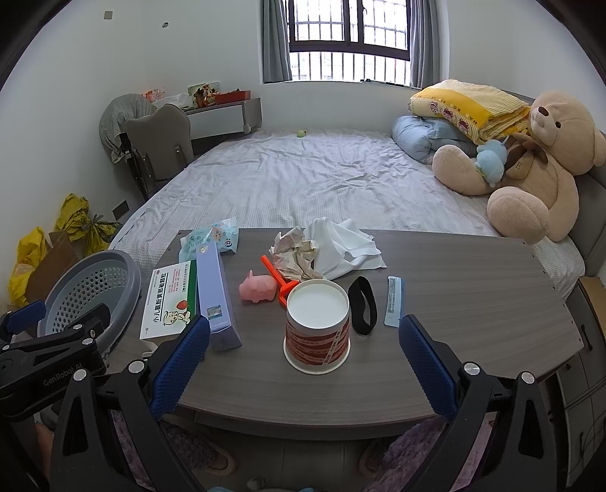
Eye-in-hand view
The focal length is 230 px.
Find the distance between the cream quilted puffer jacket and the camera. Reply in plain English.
The camera can't see the cream quilted puffer jacket from here.
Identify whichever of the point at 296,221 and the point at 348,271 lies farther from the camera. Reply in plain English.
Farther: the point at 296,221
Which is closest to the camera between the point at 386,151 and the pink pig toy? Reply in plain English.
Looks like the pink pig toy.
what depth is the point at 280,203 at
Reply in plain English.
The depth is 0.672 m.
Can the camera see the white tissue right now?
Yes.
